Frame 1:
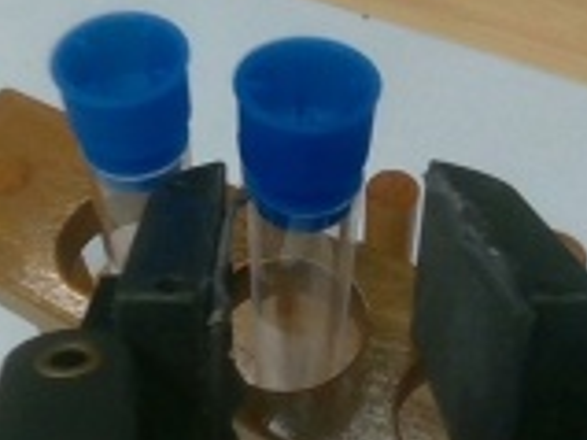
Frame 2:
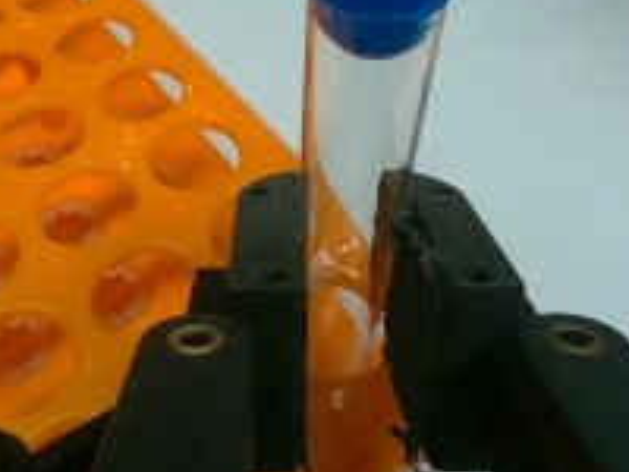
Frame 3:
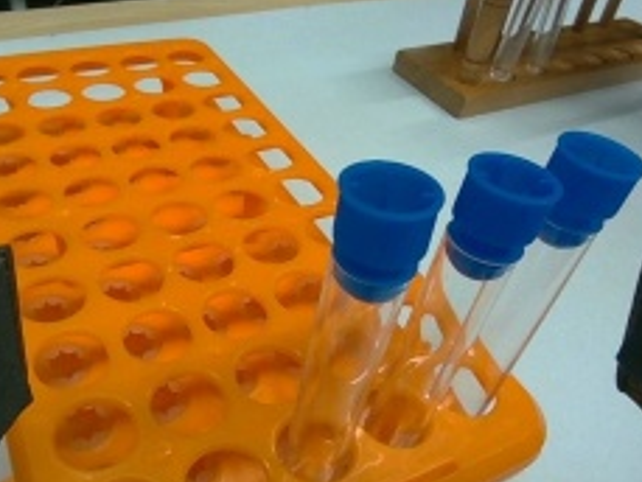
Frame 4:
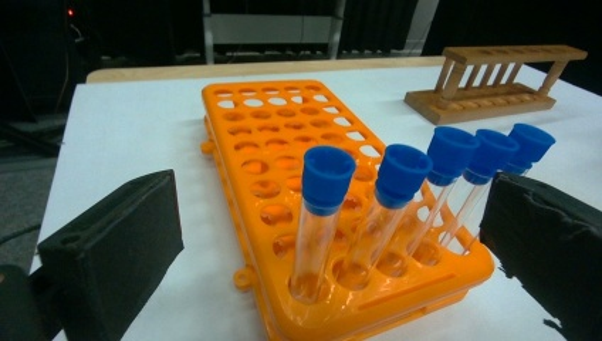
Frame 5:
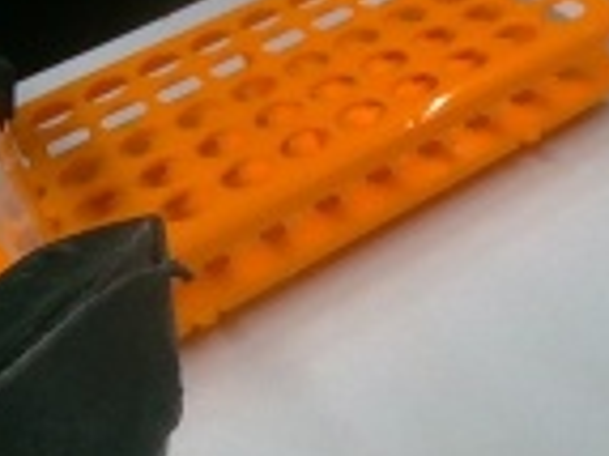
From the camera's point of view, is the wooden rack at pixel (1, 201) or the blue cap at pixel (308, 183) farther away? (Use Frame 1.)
wooden rack
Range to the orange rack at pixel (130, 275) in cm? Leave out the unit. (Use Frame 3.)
17.6
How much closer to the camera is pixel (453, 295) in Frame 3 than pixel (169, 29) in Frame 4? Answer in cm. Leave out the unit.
135.4
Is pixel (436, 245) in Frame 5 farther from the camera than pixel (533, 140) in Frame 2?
Yes.
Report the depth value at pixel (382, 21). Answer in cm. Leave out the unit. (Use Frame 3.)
48.7
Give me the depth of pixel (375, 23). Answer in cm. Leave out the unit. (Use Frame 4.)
246.3
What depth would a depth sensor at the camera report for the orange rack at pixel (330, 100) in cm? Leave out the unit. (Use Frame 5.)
34.0
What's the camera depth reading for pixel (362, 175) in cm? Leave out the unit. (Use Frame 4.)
21.5
